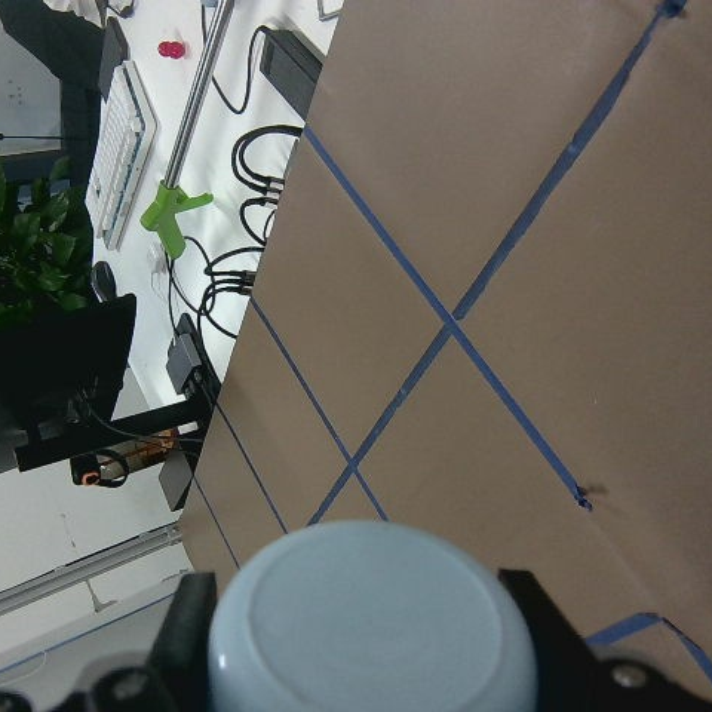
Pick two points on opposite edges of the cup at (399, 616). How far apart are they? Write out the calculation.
Physical size ≈ 5.6 cm
Edge pixels: (212, 616), (522, 616)
Size in pixels = 522 − 212 = 310 px
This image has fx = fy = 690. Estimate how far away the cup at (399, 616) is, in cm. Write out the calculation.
Distance = focal length × physical size / size in pixels = 690 × 5.6 / 310 = 12.5 cm
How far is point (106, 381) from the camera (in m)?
1.124
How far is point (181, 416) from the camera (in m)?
1.185
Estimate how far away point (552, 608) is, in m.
0.134
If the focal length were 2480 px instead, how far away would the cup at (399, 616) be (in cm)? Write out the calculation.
Distance = focal length × physical size / size in pixels = 2480 × 5.6 / 310 = 44.8 cm
